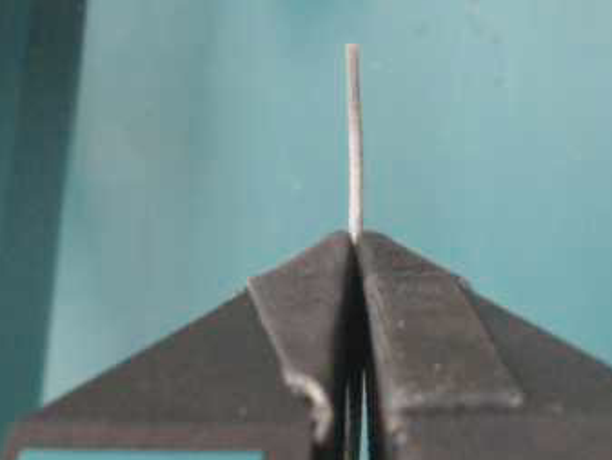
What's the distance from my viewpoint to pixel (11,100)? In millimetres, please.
~297 mm

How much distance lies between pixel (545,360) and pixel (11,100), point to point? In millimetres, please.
~226 mm

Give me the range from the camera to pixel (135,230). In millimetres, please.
~284 mm

